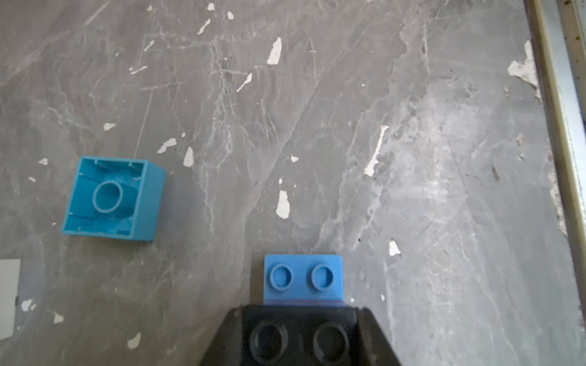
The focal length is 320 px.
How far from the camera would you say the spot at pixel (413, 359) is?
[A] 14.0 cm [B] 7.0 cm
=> [A] 14.0 cm
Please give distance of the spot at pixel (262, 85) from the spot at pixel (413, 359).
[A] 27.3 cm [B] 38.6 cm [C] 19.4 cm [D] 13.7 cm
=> [D] 13.7 cm
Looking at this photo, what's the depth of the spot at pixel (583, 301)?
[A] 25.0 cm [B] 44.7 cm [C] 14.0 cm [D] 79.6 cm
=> [C] 14.0 cm
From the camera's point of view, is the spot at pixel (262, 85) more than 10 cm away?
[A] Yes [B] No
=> [A] Yes
